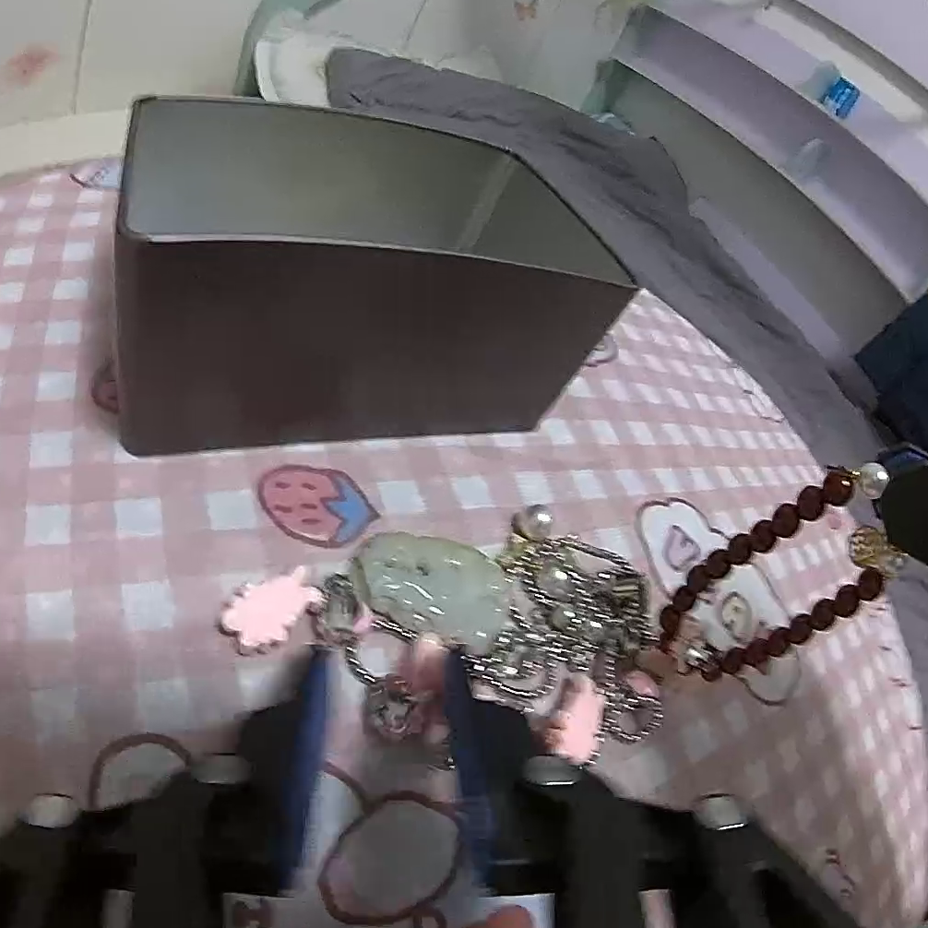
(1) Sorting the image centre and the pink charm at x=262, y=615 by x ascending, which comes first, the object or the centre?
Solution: the object
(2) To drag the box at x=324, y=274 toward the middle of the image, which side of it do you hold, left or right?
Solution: right
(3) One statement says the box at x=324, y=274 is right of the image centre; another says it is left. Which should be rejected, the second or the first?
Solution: the first
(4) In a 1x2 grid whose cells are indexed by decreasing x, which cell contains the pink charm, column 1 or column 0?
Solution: column 1
